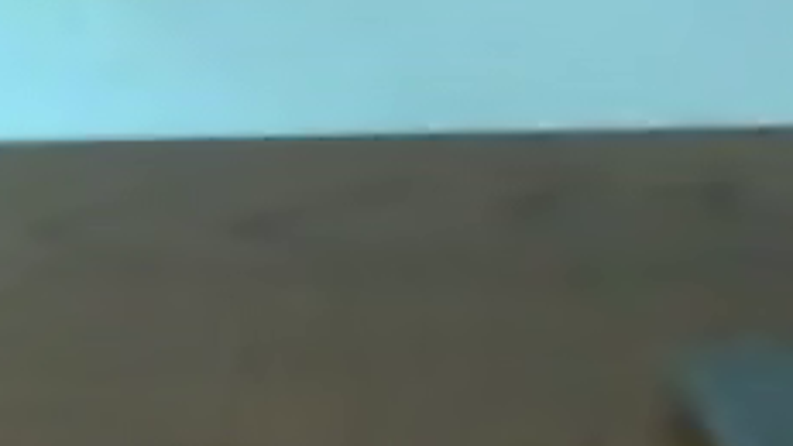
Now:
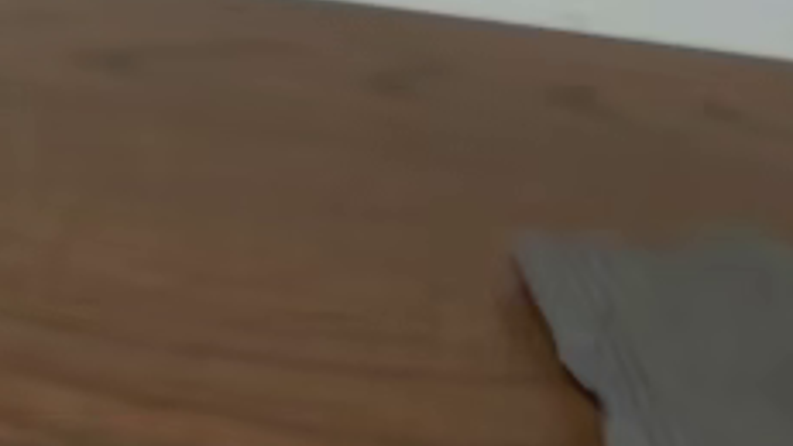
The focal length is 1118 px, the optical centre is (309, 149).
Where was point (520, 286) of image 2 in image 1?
[679, 405]
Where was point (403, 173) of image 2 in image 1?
[547, 302]
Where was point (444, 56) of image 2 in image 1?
[574, 176]
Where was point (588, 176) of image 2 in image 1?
[736, 280]
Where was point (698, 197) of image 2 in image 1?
out of view
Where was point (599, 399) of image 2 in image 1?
out of view
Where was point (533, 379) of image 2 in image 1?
out of view
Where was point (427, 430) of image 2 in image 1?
out of view
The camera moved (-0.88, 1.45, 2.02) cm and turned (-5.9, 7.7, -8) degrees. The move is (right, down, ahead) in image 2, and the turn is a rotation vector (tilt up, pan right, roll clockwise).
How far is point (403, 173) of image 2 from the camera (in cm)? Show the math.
Same point in image 1: (547, 302)
Lens distortion: small
Without the rotation = (547, 302) rotated by (5.9, -7.7, 8) degrees = (377, 205)
Disparity in y = 205 - 173 = 32 px
Pixels from centre = 205 - 149 = 56 px
Depth = (focal length * move down - pixels from centre * move ahead) / disparity = (1118 * 1.45 - 56 * 2.02) / 32 = (1621.1 - 113.12) / 32 = 1507.98 / 32 = 47.1 cm
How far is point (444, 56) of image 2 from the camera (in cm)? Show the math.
Same point in image 1: (574, 176)
Lens distortion: small
Without the rotation = (574, 176) rotated by (5.9, -7.7, 8) degrees = (422, 87)
Disparity in y = 87 - 56 = 31 px
Pixels from centre = 87 - 149 = -62 px
Depth = (focal length * move down - pixels from centre * move ahead) / disparity = (1118 * 1.45 - (-62) * 2.02) / 31 = (1621.1 - (-125.24)) / 31 = 1746.34 / 31 = 56.3 cm
